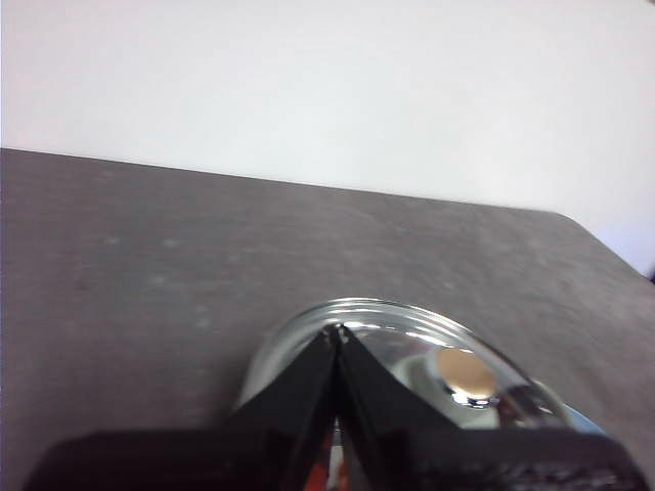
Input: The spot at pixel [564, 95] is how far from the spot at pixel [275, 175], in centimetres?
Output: 55.7 cm
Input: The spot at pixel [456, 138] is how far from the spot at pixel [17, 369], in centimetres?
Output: 74.8 cm
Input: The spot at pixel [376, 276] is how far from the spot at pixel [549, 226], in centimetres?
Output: 56.9 cm
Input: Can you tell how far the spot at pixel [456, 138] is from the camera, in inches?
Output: 34.1 in
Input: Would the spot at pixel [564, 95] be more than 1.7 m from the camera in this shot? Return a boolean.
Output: false
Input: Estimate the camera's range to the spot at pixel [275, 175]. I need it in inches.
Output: 31.9 in
